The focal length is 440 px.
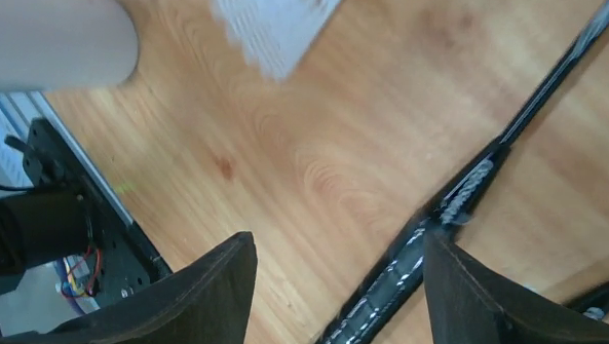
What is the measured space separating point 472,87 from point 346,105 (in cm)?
6.7

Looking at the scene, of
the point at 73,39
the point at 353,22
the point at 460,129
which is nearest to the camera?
the point at 460,129

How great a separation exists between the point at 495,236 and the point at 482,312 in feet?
0.426

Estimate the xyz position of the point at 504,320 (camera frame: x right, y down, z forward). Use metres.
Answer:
(0.034, 0.025, 0.071)

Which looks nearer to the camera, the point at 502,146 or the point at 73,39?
the point at 502,146

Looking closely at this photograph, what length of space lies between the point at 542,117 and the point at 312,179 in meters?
0.128

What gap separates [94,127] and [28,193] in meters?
0.075

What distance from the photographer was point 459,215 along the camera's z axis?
0.189 meters

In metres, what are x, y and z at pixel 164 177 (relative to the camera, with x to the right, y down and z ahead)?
(-0.105, 0.004, 0.344)

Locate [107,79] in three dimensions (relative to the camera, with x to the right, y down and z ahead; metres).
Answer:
(-0.141, -0.066, 0.330)

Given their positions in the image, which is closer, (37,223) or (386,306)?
(386,306)

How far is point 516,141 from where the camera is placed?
0.187 metres

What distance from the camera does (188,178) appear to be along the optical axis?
327 mm

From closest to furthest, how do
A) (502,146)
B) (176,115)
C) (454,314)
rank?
(454,314) → (502,146) → (176,115)

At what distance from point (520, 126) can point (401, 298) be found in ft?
0.328

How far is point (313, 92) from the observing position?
24.8 centimetres

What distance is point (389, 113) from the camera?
0.222 metres

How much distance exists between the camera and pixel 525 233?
191 millimetres

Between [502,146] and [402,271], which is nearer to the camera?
[502,146]

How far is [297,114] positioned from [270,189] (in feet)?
0.173

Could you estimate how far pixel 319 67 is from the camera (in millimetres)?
242

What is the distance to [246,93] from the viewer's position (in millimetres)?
278

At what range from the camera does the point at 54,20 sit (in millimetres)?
279
